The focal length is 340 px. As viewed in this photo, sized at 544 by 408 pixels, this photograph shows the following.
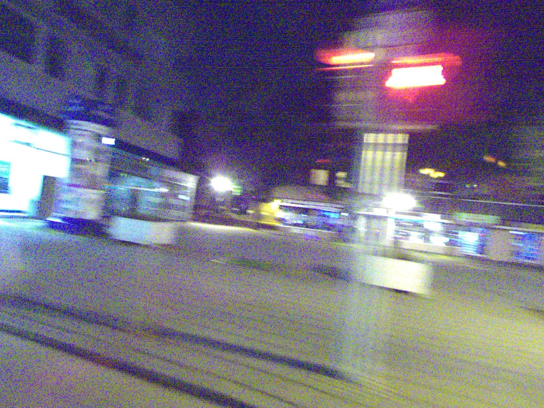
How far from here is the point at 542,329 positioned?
588 cm

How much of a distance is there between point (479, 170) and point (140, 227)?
19.8 metres

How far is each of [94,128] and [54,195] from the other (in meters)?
5.24

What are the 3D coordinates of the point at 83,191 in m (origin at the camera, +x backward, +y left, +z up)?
(-10.33, 5.90, 0.37)

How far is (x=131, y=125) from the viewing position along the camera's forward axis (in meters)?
16.9

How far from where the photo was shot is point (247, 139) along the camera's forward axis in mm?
24549

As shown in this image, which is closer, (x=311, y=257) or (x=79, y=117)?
(x=79, y=117)

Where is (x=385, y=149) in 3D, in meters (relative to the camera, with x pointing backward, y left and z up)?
(-3.13, -1.03, 0.48)

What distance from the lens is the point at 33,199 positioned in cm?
1298

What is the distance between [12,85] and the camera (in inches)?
443

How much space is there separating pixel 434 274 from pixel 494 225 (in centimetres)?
1869

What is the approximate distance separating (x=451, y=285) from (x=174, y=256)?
7872mm

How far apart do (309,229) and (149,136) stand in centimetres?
1794

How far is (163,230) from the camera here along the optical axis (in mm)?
9930

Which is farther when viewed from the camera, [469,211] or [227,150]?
[469,211]

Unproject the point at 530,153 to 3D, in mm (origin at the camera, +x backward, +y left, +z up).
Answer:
(-7297, -5443, 1030)

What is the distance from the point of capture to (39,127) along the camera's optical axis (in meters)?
12.2

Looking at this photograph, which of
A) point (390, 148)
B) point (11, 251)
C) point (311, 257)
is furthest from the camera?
point (311, 257)

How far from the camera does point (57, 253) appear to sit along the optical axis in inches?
274

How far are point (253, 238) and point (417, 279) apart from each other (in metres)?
11.9

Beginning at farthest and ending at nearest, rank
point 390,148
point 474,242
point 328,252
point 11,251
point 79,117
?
point 474,242 → point 328,252 → point 79,117 → point 11,251 → point 390,148

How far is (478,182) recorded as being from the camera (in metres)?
22.0
